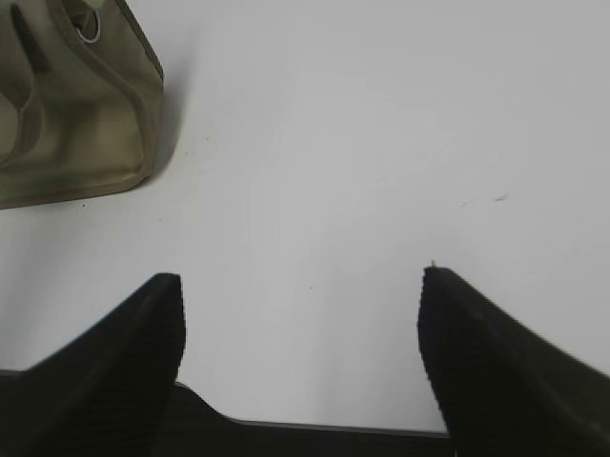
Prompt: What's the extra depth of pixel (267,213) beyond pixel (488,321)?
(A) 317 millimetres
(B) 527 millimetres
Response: A

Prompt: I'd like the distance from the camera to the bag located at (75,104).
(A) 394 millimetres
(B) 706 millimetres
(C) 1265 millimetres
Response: A

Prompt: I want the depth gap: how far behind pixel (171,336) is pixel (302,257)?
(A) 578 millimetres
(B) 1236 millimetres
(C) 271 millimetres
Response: C

